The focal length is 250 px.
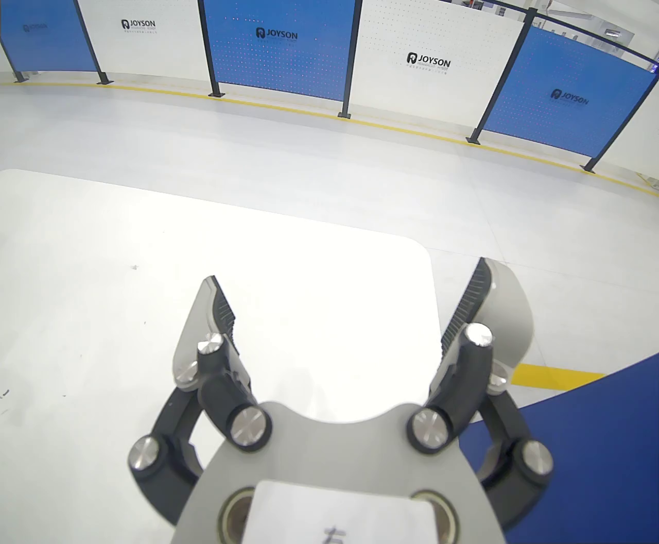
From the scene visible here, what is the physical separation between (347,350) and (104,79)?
4211 millimetres

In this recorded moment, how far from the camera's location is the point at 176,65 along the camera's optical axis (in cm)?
244.2

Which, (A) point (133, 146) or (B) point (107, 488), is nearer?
(B) point (107, 488)

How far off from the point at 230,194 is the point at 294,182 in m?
0.465

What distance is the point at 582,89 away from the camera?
2.163 meters

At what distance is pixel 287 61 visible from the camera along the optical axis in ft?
7.786

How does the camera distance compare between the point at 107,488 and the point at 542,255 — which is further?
the point at 542,255

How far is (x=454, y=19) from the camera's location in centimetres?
201.9

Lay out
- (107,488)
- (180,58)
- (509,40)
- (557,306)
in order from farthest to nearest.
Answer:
(180,58) > (509,40) > (557,306) > (107,488)

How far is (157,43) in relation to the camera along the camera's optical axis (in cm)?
228.4

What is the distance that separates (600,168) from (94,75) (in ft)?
19.663

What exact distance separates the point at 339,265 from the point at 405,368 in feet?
0.614

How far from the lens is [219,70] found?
2475mm

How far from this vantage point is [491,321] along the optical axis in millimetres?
84

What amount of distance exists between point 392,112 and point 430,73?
0.480 meters

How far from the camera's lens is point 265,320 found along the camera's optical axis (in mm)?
336

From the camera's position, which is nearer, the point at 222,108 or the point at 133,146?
the point at 133,146

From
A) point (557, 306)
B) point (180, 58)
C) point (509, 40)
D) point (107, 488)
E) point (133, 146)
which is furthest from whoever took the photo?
point (180, 58)

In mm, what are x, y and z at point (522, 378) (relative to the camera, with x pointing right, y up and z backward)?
(839, -562, -1141)

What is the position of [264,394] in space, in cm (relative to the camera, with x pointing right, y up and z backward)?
(-9.0, -15.6, -27.6)

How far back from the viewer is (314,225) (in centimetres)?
47.3

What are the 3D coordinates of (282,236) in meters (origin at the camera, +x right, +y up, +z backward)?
(-0.107, 0.042, -0.445)

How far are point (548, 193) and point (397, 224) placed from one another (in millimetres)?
1677
